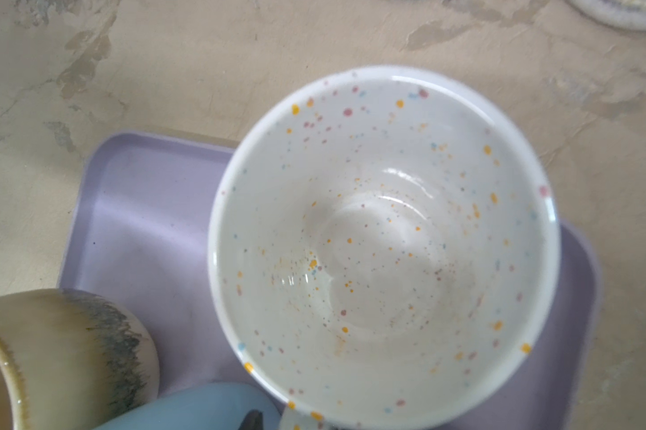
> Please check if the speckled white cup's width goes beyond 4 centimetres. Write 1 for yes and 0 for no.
1
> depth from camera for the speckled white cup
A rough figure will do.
13 centimetres
